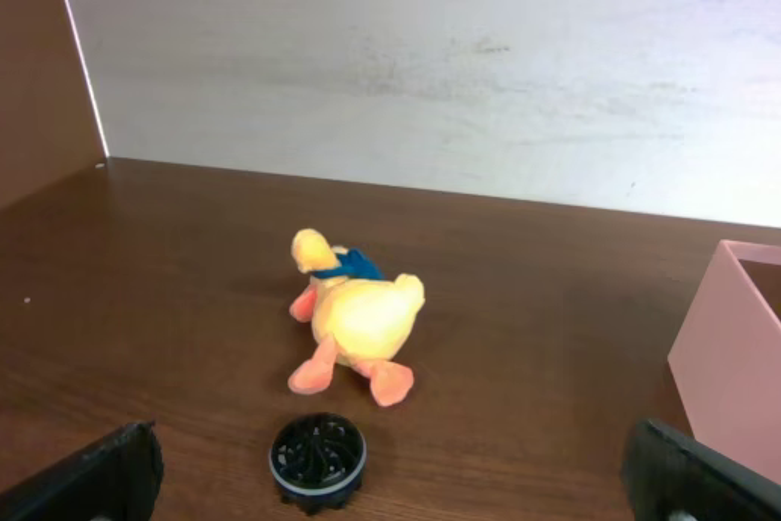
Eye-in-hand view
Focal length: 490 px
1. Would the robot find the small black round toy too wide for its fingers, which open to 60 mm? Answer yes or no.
no
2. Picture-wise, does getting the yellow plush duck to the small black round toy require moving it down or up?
down
